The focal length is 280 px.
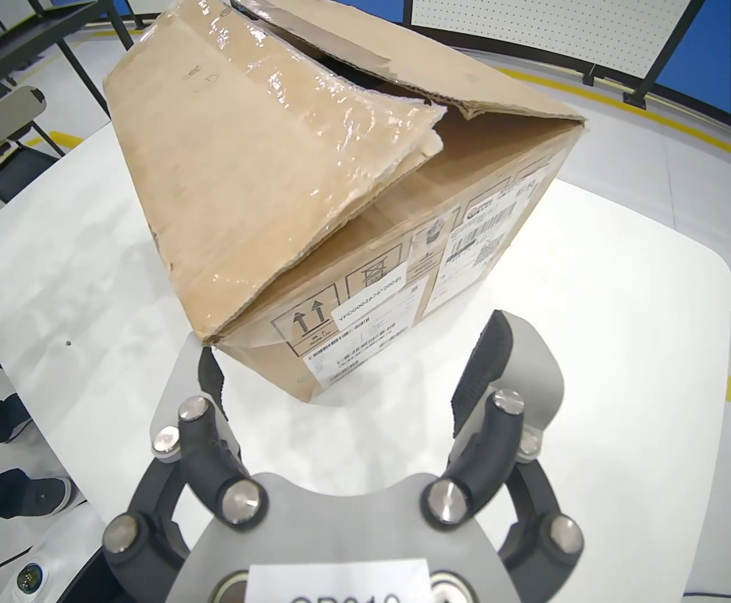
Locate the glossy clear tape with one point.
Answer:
(318, 97)

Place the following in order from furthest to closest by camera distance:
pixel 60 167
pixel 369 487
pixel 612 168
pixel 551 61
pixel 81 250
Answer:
pixel 551 61 > pixel 612 168 > pixel 60 167 > pixel 81 250 > pixel 369 487

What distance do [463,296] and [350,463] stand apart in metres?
0.190

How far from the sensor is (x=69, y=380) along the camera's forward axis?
0.273m

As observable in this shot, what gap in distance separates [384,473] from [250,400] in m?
0.134

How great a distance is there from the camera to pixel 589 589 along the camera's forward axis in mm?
178

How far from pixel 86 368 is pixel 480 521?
39.7 centimetres

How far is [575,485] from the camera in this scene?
0.682 ft

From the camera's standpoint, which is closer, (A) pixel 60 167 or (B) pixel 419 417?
(B) pixel 419 417

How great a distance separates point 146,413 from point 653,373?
0.479 m

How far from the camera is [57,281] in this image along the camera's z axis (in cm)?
33.4

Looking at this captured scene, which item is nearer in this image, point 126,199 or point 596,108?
point 126,199

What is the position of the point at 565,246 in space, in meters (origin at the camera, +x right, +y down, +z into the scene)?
(0.241, -0.062, 0.309)

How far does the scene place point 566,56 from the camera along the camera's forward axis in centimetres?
151.9

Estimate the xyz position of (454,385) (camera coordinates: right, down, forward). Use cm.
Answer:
(8.8, 7.8, 24.9)

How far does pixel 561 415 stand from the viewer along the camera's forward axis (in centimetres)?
23.2

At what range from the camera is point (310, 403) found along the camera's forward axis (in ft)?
0.826

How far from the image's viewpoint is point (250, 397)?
0.844 feet
